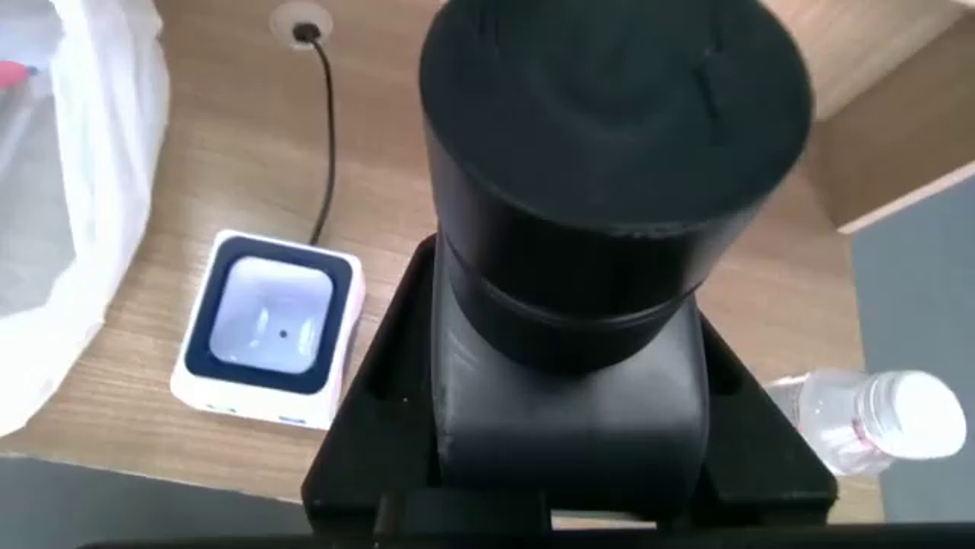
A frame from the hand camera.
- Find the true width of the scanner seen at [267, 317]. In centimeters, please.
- 10.0 centimeters.
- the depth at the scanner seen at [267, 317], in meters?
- 0.322 meters.
